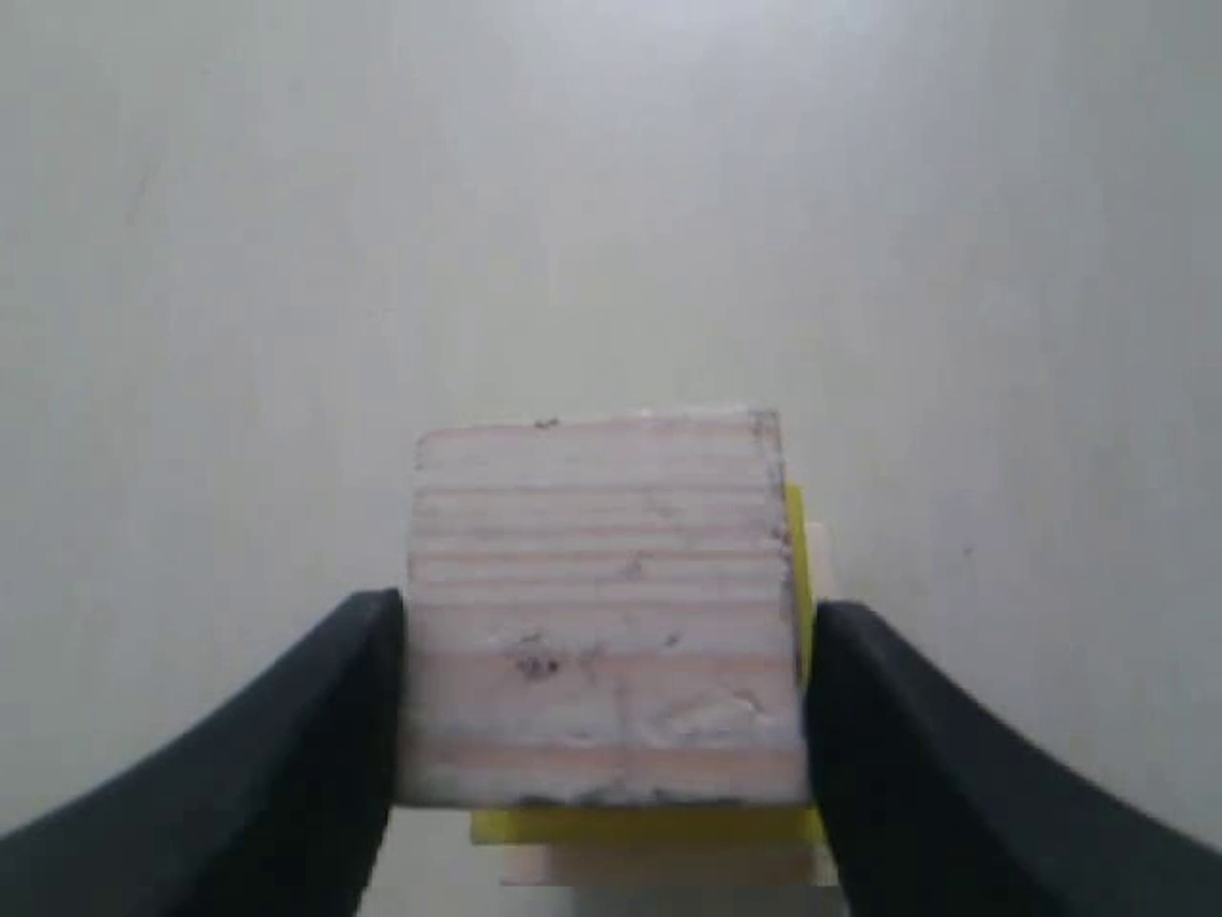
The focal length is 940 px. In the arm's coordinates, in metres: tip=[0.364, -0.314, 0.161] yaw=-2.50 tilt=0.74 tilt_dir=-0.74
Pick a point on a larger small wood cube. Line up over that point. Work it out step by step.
Larger small wood cube: at (602, 612)
Where the gripper would land: (620, 666)
Gap right in the picture: about -0.001 m
Gap up in the picture: about 0.006 m
Picture right, in the arm's axes = (cos(yaw), sin(yaw)) = (cos(-2.50), sin(-2.50)) = (-0.801, -0.598)
Picture up, in the arm's axes = (-sin(yaw), cos(yaw)) = (0.598, -0.801)
Move = gap right * picture right + gap up * picture up = -0.001 * (-0.801, -0.598) + 0.006 * (0.598, -0.801) = (0.004, -0.004) m
Target = tip + move = (0.364, -0.314) + (0.004, -0.004) = (0.368, -0.318) m
Distance to move = sqrt(0.004^2 + (-0.004)^2) = 0.006 m
Already lined up (within 0.02 m)? 0.006 < 0.02, so yes
